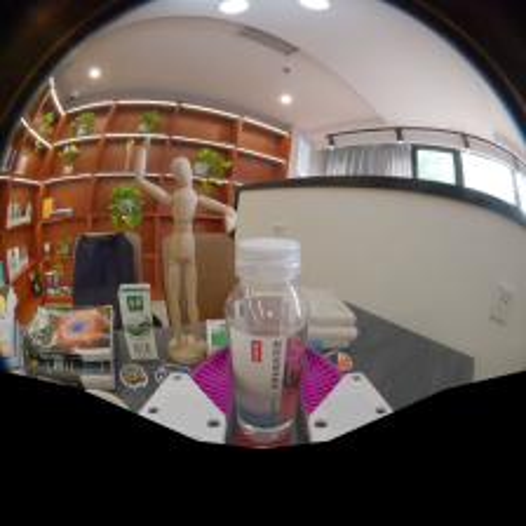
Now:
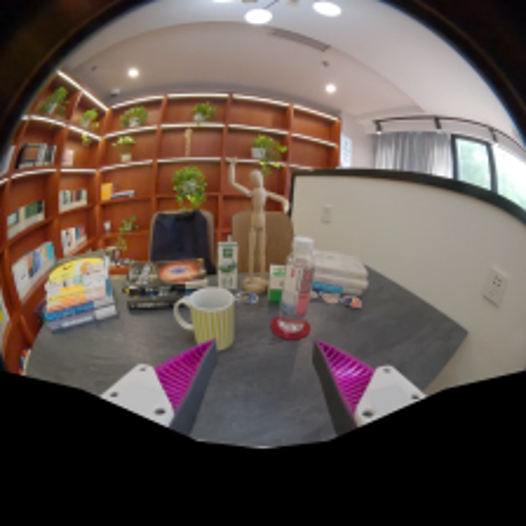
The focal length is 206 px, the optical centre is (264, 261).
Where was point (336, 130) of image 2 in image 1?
[286, 145]
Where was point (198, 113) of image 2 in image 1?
[143, 123]
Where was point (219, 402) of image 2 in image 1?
out of view
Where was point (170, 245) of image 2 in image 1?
[91, 276]
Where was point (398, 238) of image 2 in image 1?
[379, 261]
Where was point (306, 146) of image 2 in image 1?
[252, 162]
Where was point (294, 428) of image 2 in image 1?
out of view
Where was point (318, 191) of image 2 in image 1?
[267, 207]
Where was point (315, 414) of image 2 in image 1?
out of view
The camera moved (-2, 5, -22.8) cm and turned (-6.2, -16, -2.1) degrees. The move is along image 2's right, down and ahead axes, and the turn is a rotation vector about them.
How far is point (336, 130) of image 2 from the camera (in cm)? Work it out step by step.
Match in image 1: (286, 145)
Lens distortion: too large to triangulate
Estimated depth ≈ 235.3 cm
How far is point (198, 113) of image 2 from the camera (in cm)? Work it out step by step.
Match in image 1: (143, 123)
Lens distortion: too large to triangulate
Estimated depth ≈ 184.3 cm
